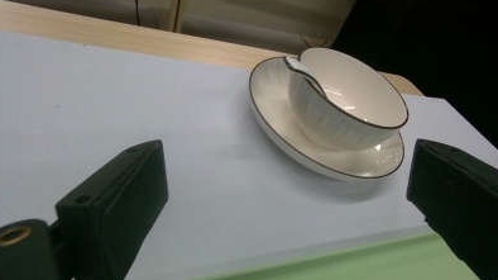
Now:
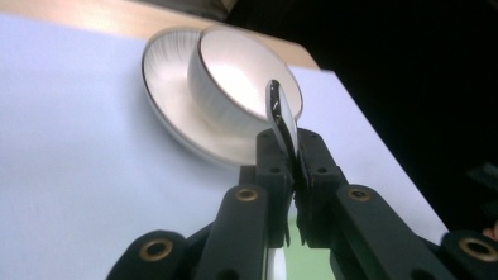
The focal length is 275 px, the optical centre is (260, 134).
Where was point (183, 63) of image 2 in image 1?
[284, 85]
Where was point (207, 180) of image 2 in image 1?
[309, 189]
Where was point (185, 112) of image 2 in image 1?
[287, 128]
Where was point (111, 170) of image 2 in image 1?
[222, 170]
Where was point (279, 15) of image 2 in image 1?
[377, 53]
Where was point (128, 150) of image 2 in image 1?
[236, 155]
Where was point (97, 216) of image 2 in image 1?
[210, 207]
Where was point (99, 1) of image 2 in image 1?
[216, 46]
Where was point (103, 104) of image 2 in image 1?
[217, 118]
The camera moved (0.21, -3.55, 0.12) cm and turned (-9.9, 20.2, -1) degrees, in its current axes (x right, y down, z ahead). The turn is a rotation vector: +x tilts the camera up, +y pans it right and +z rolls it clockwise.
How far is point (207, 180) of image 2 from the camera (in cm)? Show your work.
Match in image 1: (309, 189)
Lens distortion: small
With the camera's turn undone = (309, 189) rotated by (9.9, -20.2, 1) degrees = (210, 140)
Parallax in y = 140 - 180 = -40 px
Pixels from centre = 140 - 134 = 6 px
Depth = (focal length × move down - pixels from centre × move ahead) / parallax = (275 × (-3.55) - 6 × 0.12) / (-40) = (-976.25 - 0.72) / (-40) = -976.97 / (-40) = 24.4 cm
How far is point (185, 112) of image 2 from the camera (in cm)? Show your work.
Match in image 1: (287, 128)
Lens distortion: small
With the camera's turn undone = (287, 128) rotated by (9.9, -20.2, 1) degrees = (188, 78)
Parallax in y = 78 - 112 = -34 px
Pixels from centre = 78 - 134 = -56 px
Depth = (focal length × move down - pixels from centre × move ahead) / parallax = (275 × (-3.55) - (-56) × 0.12) / (-34) = (-976.25 - (-6.72)) / (-34) = -969.53 / (-34) = 28.5 cm
